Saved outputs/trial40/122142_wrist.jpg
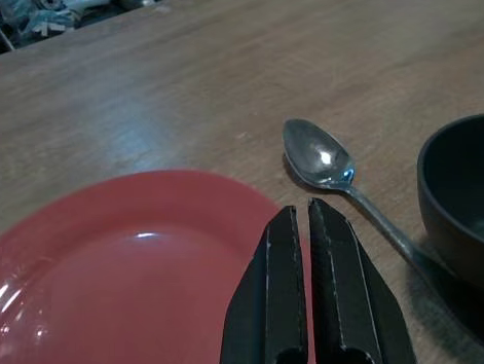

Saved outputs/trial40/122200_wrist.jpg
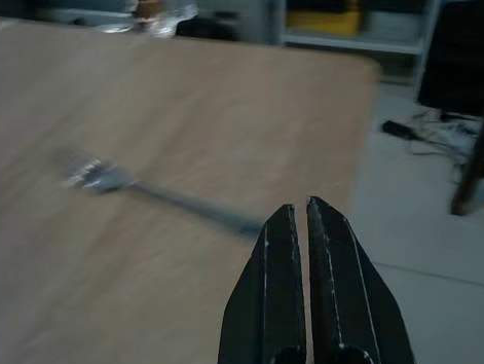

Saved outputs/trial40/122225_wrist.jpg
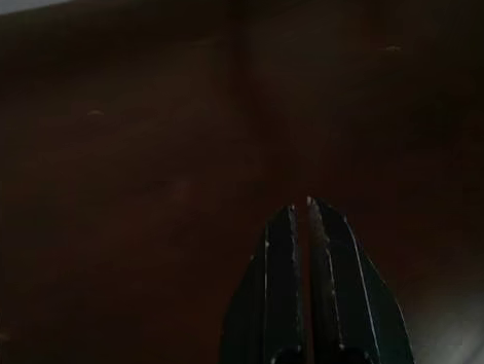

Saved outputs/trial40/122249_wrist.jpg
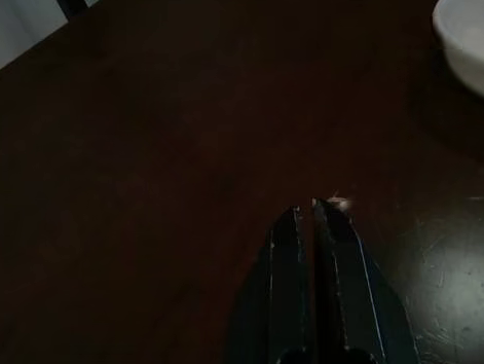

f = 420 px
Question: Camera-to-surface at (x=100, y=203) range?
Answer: 9.7 in

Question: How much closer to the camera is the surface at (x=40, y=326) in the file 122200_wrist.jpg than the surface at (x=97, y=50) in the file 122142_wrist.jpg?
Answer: 11.4 in

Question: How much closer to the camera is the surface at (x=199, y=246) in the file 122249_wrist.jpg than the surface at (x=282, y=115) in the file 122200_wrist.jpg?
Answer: 4.6 in

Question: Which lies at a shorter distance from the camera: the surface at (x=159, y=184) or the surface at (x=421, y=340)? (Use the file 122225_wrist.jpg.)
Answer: the surface at (x=421, y=340)

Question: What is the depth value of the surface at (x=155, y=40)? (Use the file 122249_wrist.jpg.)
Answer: 14.4 in

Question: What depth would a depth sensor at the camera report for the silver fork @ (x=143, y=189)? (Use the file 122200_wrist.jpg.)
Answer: 11.1 in

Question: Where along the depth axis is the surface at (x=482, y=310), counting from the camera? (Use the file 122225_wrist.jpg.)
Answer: 8.0 in

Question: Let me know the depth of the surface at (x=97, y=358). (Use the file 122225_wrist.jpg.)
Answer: 7.9 in

